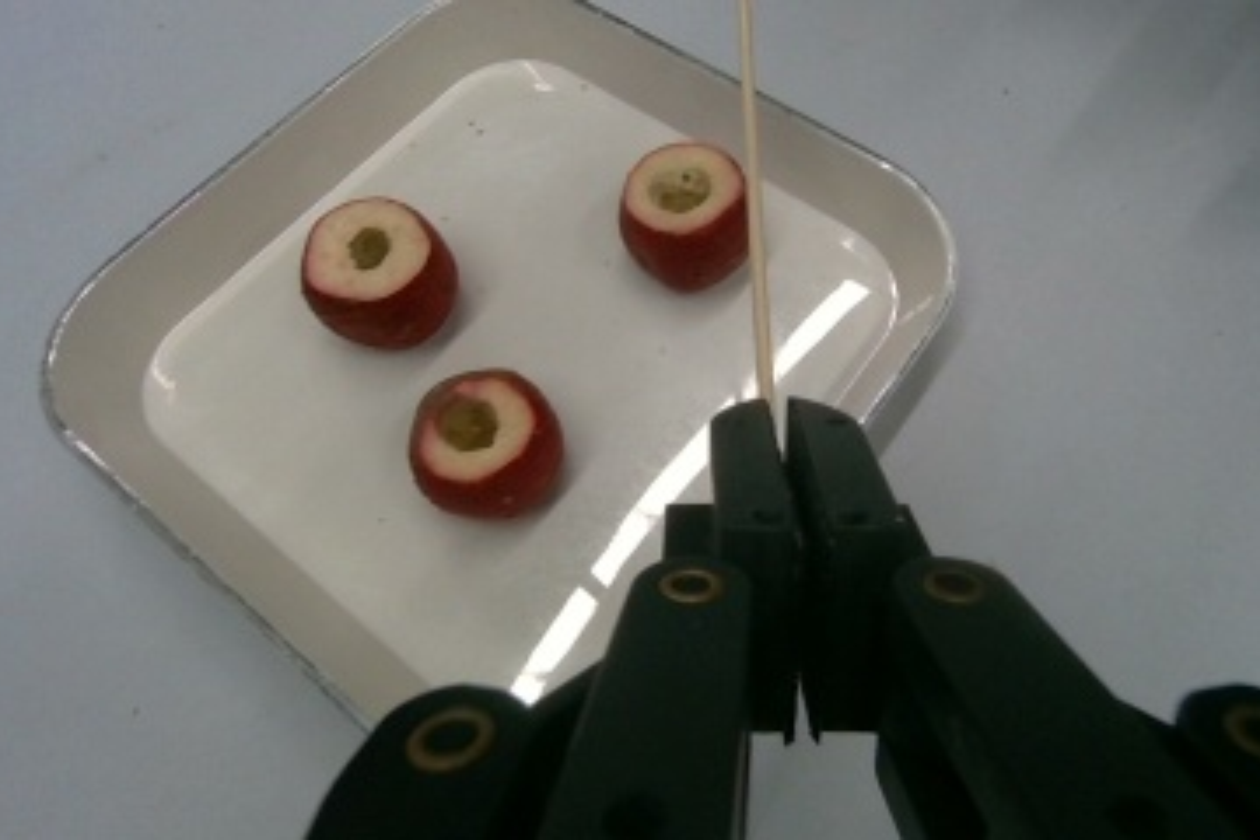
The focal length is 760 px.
Question: How far is the shallow white tray from where the picture was taken?
Answer: 165 mm.

Question: What's the distance from my viewpoint to the red speckled fruit at <376, 271>?
Answer: 155 mm.

Question: is the red speckled fruit at <376, 271> thinner than 50 mm across
Answer: Yes.

